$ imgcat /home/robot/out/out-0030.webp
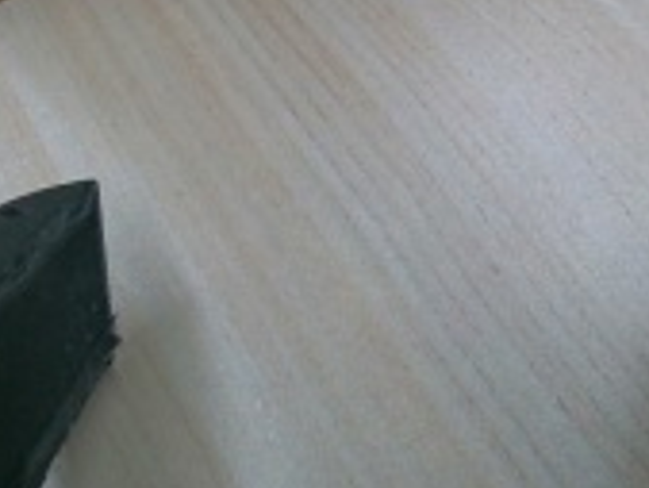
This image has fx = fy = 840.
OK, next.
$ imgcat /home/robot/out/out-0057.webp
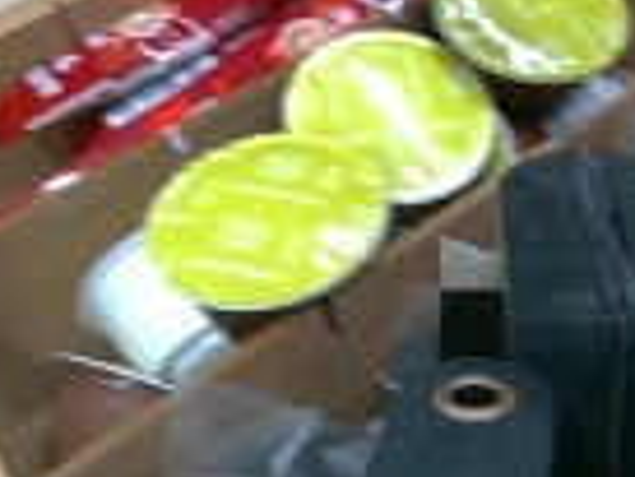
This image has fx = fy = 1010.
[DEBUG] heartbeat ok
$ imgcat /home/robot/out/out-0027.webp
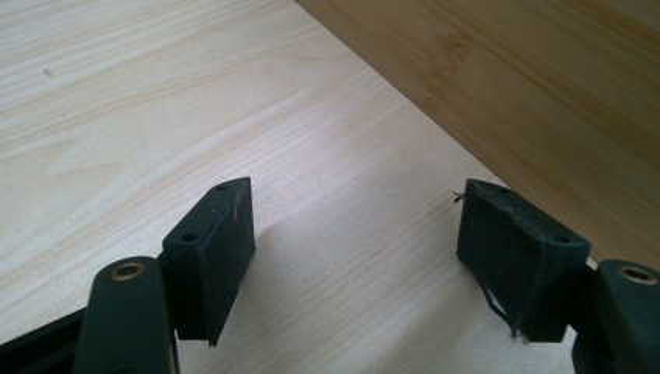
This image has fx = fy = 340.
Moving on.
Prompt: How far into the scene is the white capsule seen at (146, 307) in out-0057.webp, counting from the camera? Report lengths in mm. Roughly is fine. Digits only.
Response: 251

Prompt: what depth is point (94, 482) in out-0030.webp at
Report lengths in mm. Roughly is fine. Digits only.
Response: 99

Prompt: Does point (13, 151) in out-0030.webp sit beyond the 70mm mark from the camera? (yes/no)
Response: yes

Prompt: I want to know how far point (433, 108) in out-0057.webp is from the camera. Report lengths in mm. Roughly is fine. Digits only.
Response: 256

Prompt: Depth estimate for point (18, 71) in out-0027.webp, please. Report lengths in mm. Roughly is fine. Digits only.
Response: 144

